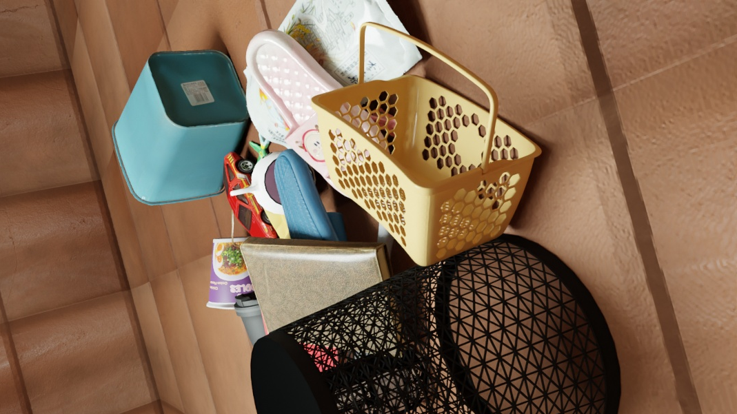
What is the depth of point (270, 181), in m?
0.854
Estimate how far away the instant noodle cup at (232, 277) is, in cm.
115.8
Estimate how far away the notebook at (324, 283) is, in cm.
77.9
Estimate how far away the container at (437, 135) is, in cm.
55.7
